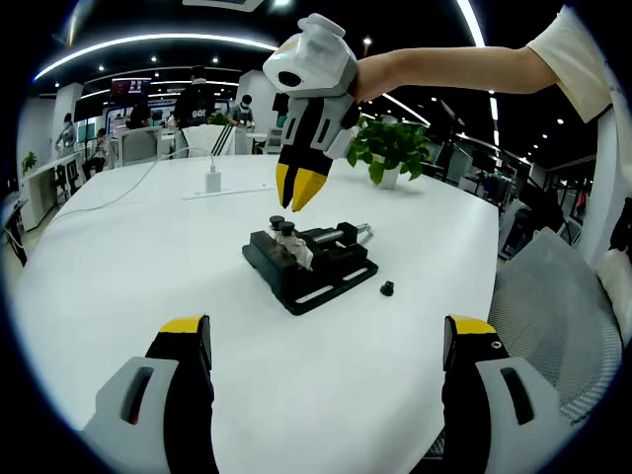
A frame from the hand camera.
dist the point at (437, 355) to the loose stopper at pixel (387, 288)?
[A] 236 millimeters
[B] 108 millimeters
B
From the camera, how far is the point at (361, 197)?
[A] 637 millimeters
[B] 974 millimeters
A
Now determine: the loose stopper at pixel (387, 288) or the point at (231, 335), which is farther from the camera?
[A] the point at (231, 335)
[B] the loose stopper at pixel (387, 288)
B
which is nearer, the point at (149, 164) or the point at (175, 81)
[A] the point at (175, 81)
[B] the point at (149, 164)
B
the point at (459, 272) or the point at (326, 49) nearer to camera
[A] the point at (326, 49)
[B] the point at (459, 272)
A
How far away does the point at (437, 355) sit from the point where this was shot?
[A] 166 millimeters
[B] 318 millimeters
A
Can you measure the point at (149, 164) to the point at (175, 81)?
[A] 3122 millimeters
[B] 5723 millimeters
B
